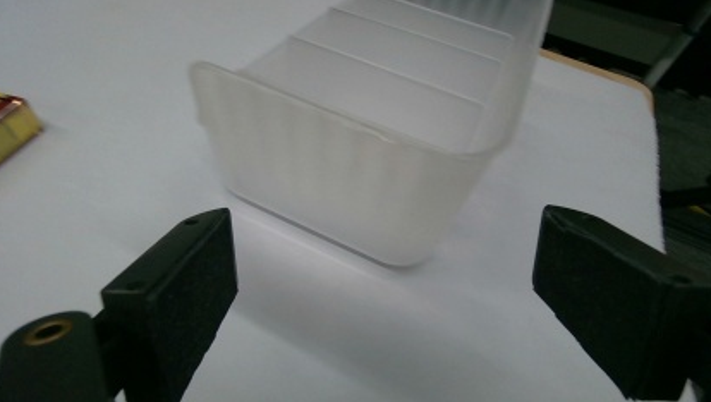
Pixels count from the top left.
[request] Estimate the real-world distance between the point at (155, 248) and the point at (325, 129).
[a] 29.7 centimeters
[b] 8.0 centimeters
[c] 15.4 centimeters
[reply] b
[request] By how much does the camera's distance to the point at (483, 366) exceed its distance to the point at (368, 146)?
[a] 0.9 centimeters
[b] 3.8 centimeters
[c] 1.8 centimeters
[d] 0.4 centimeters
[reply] b
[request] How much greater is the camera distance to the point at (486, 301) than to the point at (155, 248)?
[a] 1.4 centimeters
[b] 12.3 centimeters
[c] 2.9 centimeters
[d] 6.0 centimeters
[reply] b
